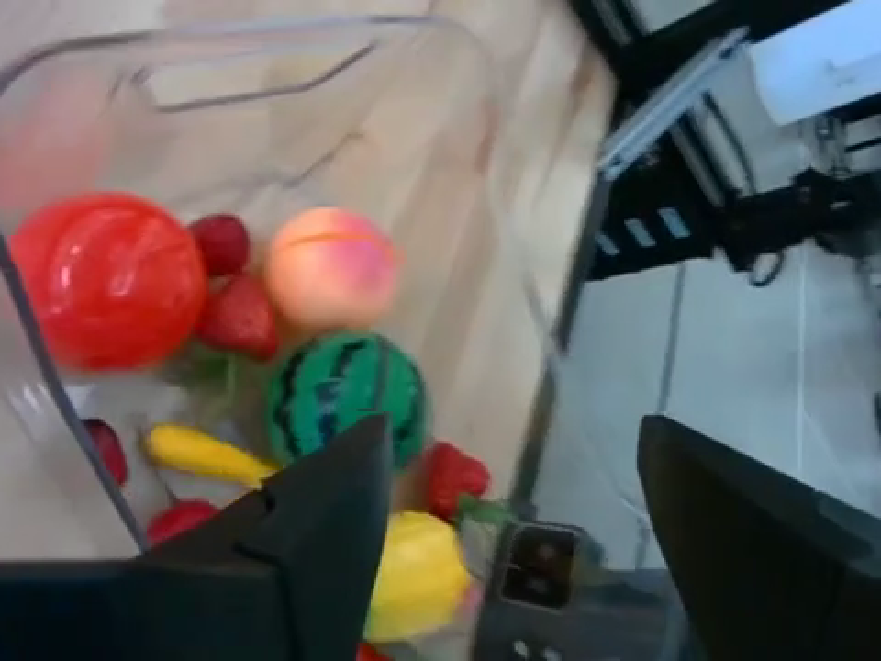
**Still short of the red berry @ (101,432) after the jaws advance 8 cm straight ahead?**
Nope.

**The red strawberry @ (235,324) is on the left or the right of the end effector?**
Left, judging by the image.

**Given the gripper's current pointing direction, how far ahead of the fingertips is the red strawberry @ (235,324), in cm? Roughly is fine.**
The red strawberry @ (235,324): 10 cm.

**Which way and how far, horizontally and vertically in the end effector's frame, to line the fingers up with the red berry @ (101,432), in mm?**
Move the gripper 122 mm to the left and 35 mm down.

